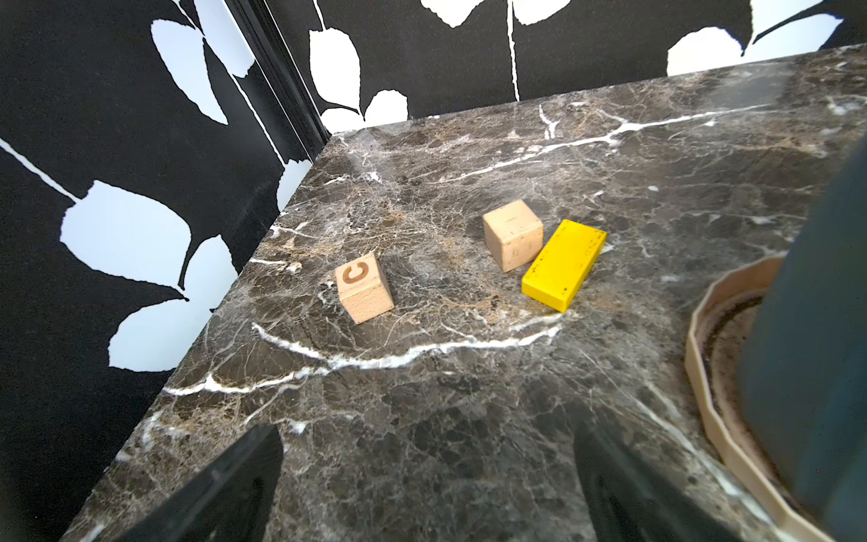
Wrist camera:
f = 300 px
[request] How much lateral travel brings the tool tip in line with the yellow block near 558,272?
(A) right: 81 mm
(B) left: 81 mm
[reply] A
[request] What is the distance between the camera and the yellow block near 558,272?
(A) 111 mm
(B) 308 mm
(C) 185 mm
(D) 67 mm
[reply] C
